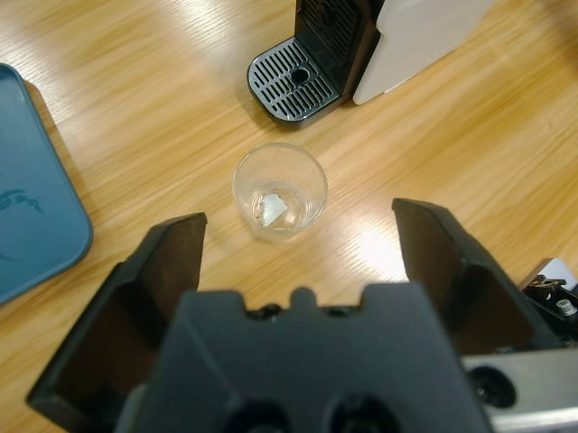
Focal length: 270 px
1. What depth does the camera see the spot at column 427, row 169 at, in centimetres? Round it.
31
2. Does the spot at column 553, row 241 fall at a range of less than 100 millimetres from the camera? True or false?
false
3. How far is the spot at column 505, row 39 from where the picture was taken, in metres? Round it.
0.35
